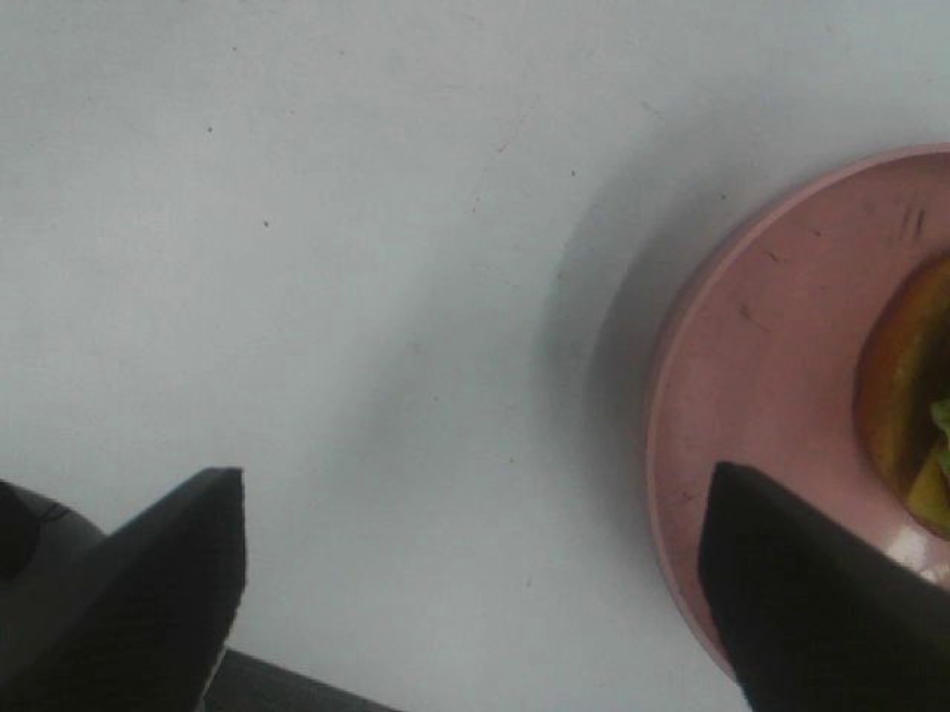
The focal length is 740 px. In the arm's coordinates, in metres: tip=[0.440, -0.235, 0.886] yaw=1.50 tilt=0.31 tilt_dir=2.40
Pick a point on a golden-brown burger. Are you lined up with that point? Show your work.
Golden-brown burger: pixel (909, 399)
Going straight down, the gripper lands at: (389, 370)
Gap right in the picture ~ 0.160 m
Gap up in the picture ~ -0.006 m
Picture right, in the arm's axes = (cos(yaw), sin(yaw)) = (cos(1.50), sin(1.50)) = (0.071, 0.997)
Picture up, in the arm's axes = (-sin(yaw), cos(yaw)) = (-0.997, 0.071)
Move = gap right * picture right + gap up * picture up = 0.160 * (0.071, 0.997) + (-0.006) * (-0.997, 0.071) = (0.017, 0.159) m
Target = tip + move = (0.440, -0.235) + (0.017, 0.159) = (0.457, -0.076) m
Length of the move = sqrt(0.017**2 + 0.159**2) = 0.160 m
Lined up (within 0.02 m)? 0.160 >= 0.02, so no
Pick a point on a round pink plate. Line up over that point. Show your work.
Round pink plate: pixel (757, 384)
Going straight down, the gripper lands at: (389, 370)
Gap right in the picture ~ 0.132 m
Gap up in the picture ~ -0.008 m
Picture right, in the arm's axes = (cos(yaw), sin(yaw)) = (cos(1.50), sin(1.50)) = (0.071, 0.997)
Picture up, in the arm's axes = (-sin(yaw), cos(yaw)) = (-0.997, 0.071)
Move = gap right * picture right + gap up * picture up = 0.132 * (0.071, 0.997) + (-0.008) * (-0.997, 0.071) = (0.017, 0.131) m
Target = tip + move = (0.440, -0.235) + (0.017, 0.131) = (0.457, -0.104) m
Length of the move = sqrt(0.017**2 + 0.131**2) = 0.132 m
Lined up before the move (within 0.02 m)? 0.132 >= 0.02, so no
